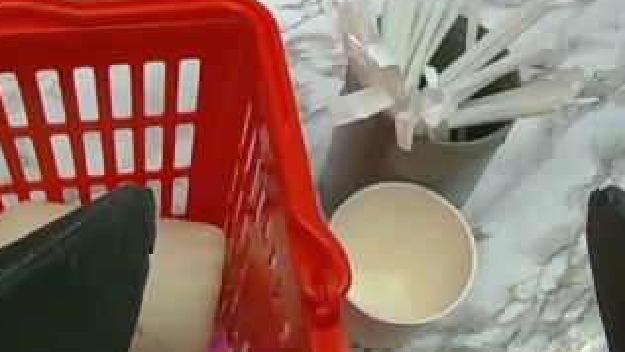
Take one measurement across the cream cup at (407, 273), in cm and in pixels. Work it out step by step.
Real size ≈ 9.0 cm
Edges: (395, 183), (416, 333)
Size in the image = sqrt((416 - 395)^2 + (333 - 183)^2) = 151 px
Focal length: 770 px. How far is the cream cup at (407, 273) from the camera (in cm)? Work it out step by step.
Distance = focal length * real size / size in the image = 770 * 9.0 / 151 = 45.9 cm
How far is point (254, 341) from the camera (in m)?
0.38
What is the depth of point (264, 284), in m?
0.35
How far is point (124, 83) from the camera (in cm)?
42.8
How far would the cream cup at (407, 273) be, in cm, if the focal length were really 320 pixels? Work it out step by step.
Distance = focal length * real size / size in the image = 320 * 9.0 / 151 = 19.1 cm
